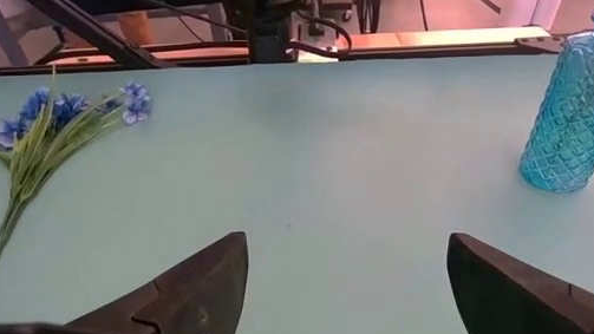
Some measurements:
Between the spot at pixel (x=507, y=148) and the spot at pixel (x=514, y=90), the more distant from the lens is the spot at pixel (x=514, y=90).
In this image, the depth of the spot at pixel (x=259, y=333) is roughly 0.233 m.
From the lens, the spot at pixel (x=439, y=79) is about 0.454 m away.
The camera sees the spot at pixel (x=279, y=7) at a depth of 0.441 m.
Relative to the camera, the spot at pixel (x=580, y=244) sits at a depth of 0.262 m.
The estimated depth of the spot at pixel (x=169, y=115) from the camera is 0.433 m.
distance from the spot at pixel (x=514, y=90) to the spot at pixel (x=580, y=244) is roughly 0.219 m
